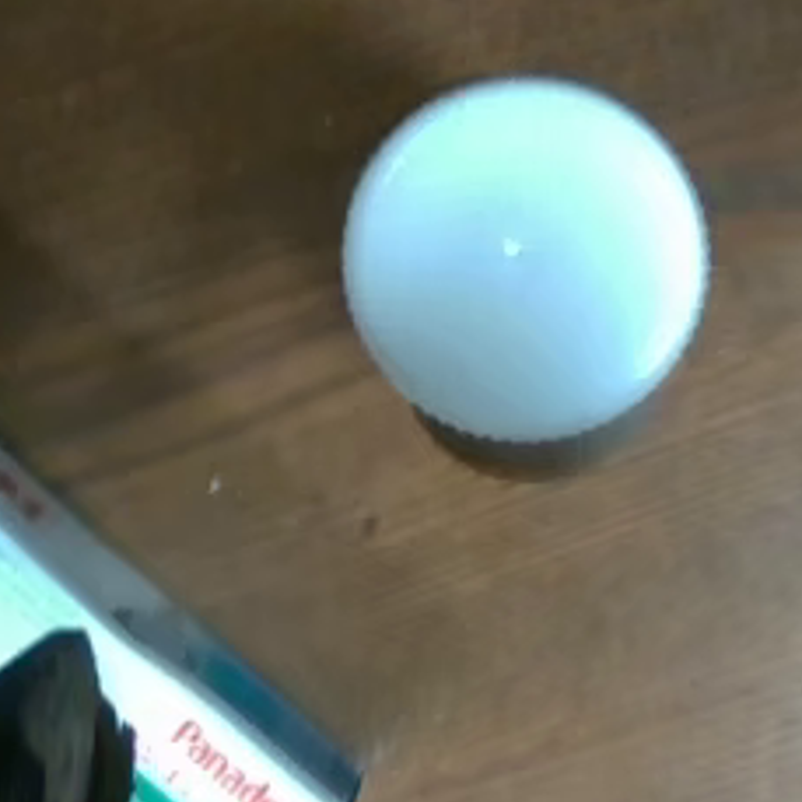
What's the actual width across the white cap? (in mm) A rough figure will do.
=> About 30 mm, judging by the image.
